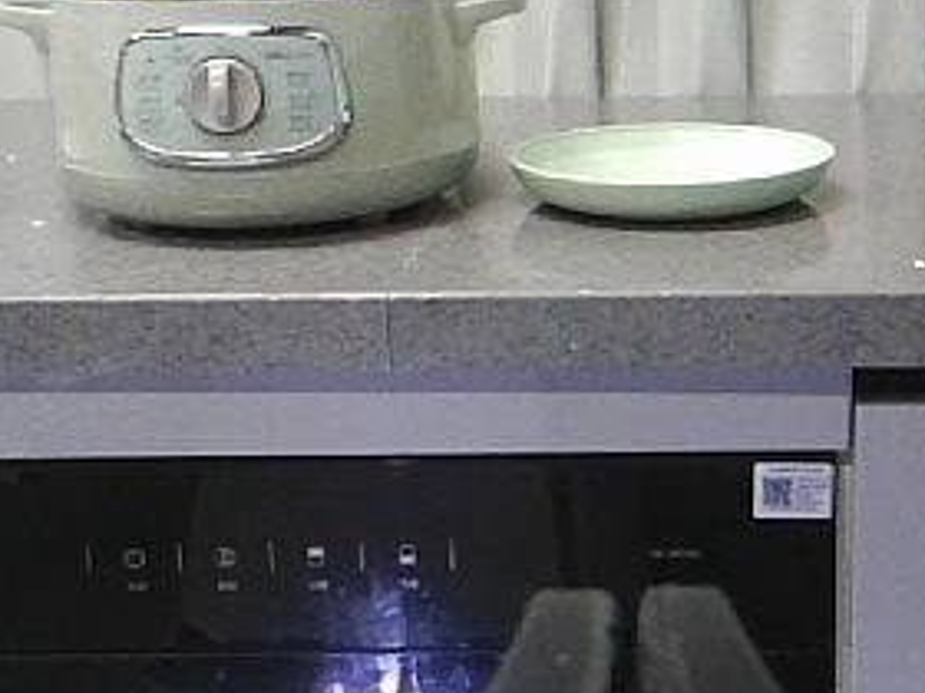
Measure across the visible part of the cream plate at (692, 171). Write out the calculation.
Physical span: about 17.5 cm
Edges: (517, 171), (824, 171)
Span in the image = 824 - 517 = 307 px
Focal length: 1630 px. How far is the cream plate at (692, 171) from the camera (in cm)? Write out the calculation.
Distance from the camera = focal length * physical span / span in the image = 1630 * 17.5 / 307 = 92.9 cm
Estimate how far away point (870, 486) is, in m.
0.818
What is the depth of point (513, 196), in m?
0.997
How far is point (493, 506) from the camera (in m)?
0.833
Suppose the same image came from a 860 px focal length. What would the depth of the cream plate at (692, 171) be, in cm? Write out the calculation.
Distance from the camera = focal length * physical span / span in the image = 860 * 17.5 / 307 = 49.0 cm
